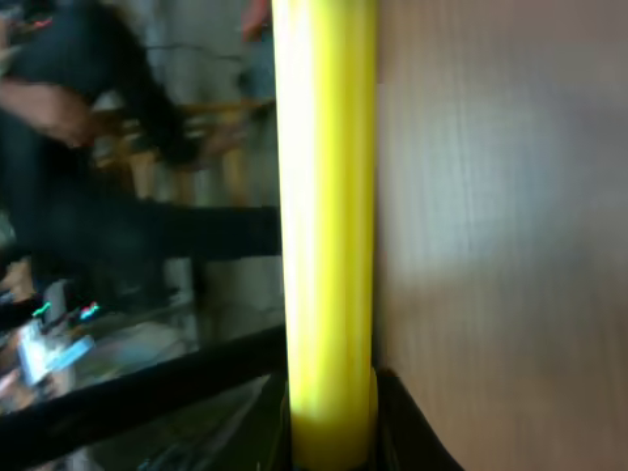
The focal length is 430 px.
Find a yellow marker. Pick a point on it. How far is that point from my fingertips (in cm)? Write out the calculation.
Where the fingertips would meet: at (340, 389), depth ≈ 9.5 cm
Yellow marker: at (326, 34), depth ≈ 5.9 cm
Forward = object depth − fingertip depth = 5.9 − 9.5 = -3.6 cm
Right of the fingertips ≈ -0.2 cm
Down from the fingertips ≈ -6.3 cm
Total distance = √(forward² + right² + down²) = √((-3.6)² + (-0.2)² + (-6.3)²) = 7.3 cm
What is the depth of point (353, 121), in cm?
6.3
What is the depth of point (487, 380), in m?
0.22
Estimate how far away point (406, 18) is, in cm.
23.7
